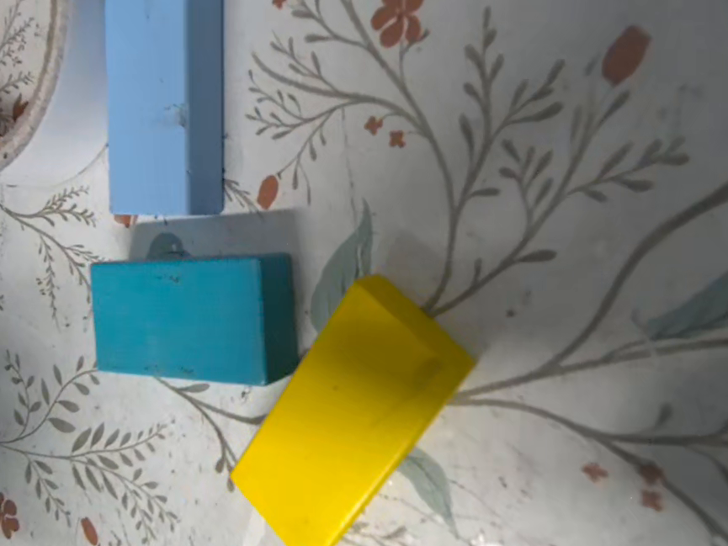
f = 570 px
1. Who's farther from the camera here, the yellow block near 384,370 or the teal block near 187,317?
The teal block.
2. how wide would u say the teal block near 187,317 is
Approximately 29 mm.
